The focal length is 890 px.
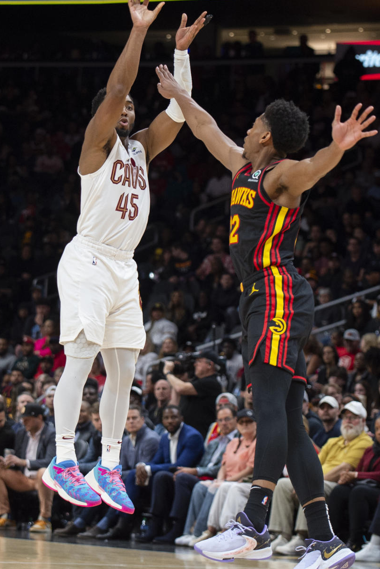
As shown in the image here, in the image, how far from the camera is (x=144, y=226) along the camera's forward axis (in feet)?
17.0

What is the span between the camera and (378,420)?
26.4ft

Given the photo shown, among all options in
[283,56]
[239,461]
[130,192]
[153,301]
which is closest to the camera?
[130,192]

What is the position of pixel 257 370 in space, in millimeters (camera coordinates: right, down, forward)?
(319, 405, 4176)

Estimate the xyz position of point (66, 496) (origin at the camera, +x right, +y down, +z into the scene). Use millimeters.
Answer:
(-649, 1119, 4703)

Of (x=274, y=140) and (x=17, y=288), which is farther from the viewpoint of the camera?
(x=17, y=288)

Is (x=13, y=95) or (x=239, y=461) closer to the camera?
(x=239, y=461)

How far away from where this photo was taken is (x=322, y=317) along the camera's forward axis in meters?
12.4

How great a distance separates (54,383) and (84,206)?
6.27 m

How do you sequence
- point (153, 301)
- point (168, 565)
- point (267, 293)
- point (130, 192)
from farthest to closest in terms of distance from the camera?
point (153, 301) > point (168, 565) > point (130, 192) > point (267, 293)

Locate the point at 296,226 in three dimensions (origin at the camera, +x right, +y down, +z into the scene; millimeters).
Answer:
(527, -286, 4402)

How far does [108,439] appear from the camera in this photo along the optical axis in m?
5.17

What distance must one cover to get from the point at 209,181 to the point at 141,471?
27.6 feet

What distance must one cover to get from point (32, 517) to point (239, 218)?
6895mm

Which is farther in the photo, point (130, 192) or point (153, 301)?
point (153, 301)

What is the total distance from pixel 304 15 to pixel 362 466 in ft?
46.2

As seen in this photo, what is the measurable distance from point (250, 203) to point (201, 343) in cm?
840

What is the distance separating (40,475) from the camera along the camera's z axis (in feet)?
31.2

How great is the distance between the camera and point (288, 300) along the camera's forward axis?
425cm

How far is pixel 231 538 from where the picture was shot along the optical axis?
398cm

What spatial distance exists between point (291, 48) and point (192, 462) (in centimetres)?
1241

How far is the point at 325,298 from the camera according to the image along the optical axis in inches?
482

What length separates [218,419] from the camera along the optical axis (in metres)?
9.11
